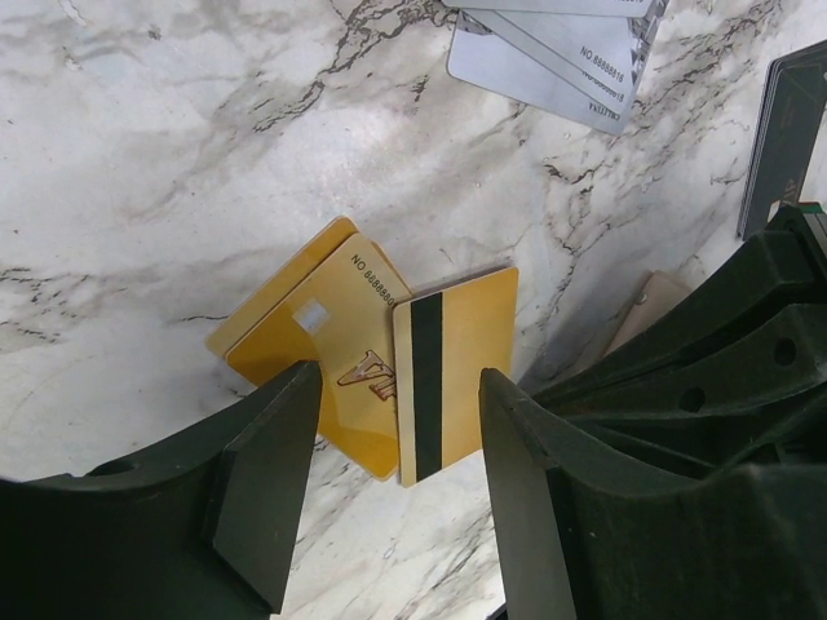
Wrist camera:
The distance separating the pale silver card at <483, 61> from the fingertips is 9.8 cm.
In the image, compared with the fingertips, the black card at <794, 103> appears higher.
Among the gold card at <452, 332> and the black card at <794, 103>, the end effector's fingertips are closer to the gold card.
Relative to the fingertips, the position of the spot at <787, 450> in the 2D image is lower.
